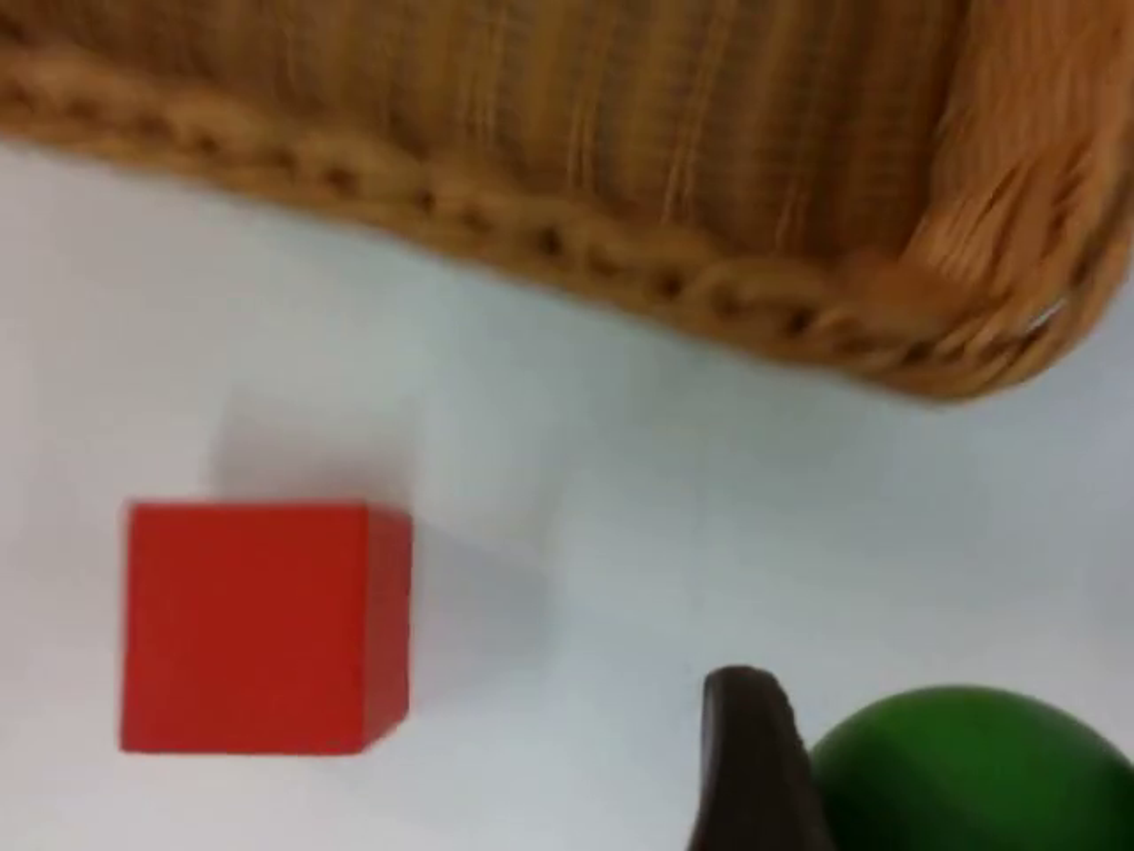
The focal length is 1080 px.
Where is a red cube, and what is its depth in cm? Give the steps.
Location: (263, 628)
Opposite edges: (264, 753), (269, 503)
Size in pixels = sqrt((269 - 264)**2 + (753 - 503)**2) = 250 px
True size ~ 4.7 cm
Distance from the camera = focal length * true size / size in pixels = 1080 * 4.7 / 250 = 20.3 cm
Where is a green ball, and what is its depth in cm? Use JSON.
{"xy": [966, 773], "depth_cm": 10.9}
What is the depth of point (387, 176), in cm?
19.8
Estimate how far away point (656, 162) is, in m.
0.247
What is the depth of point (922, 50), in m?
0.246
